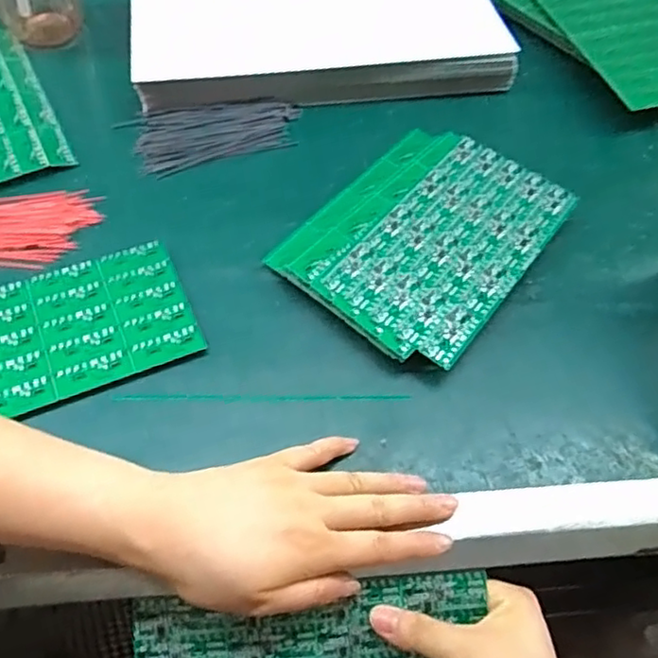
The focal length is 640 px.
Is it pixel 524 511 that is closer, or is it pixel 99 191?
pixel 524 511

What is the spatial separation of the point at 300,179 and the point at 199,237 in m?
0.097

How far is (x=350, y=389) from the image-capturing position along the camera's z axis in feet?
1.376

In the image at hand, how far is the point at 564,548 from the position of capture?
36.3 centimetres

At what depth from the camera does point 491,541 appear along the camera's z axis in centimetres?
36.4

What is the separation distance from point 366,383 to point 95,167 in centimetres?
27.9

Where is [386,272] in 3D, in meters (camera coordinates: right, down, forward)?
(0.039, -0.039, 0.441)

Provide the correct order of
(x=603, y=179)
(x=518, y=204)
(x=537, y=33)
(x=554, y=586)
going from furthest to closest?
(x=554, y=586) → (x=537, y=33) → (x=603, y=179) → (x=518, y=204)

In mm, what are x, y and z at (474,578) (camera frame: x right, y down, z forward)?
(81, 138, 358)

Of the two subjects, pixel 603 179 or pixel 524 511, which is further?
pixel 603 179

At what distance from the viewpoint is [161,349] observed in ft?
1.384

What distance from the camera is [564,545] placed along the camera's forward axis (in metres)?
0.364

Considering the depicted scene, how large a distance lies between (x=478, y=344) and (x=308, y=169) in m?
0.201

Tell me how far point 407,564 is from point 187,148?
363 millimetres

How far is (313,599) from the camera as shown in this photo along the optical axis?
33.0 centimetres

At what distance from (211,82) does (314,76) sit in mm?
86

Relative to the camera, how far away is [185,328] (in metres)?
0.430

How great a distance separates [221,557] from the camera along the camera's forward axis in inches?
12.49

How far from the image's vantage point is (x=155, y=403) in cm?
40.7

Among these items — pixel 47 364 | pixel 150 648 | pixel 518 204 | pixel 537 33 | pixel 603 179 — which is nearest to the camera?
pixel 150 648

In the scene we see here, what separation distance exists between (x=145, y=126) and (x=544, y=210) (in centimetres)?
32.5

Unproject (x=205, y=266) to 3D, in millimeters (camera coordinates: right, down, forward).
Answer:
(-90, -46, 472)

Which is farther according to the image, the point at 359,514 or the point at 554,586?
the point at 554,586
